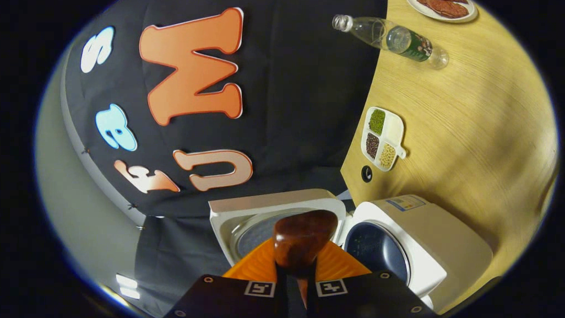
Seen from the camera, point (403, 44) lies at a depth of 6 inches.
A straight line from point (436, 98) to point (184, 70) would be 24 inches long.
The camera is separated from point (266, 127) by 22 inches.
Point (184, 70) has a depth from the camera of 14 inches.
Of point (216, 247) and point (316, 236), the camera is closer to point (316, 236).
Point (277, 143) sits 23 inches from the camera.
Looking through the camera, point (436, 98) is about 9 inches away.
